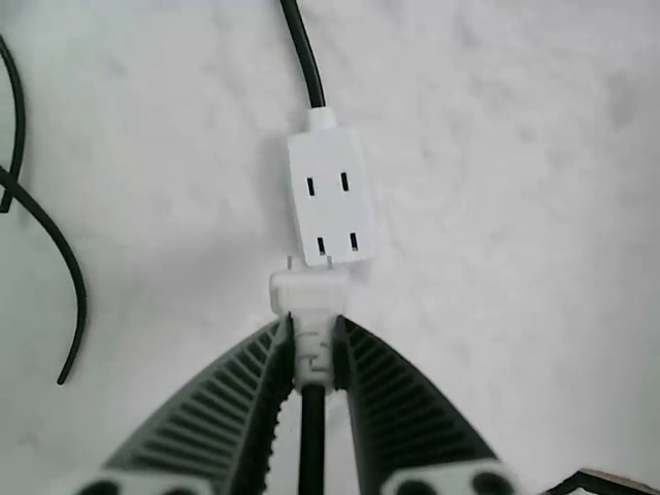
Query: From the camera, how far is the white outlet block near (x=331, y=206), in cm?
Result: 17.4
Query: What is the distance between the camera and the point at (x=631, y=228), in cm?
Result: 18.6
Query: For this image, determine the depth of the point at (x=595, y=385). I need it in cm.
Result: 21.4
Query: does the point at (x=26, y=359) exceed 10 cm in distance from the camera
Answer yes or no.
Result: Yes.
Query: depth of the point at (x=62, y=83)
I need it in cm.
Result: 16.6
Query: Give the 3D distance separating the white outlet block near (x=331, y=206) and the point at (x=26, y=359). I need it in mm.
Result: 159
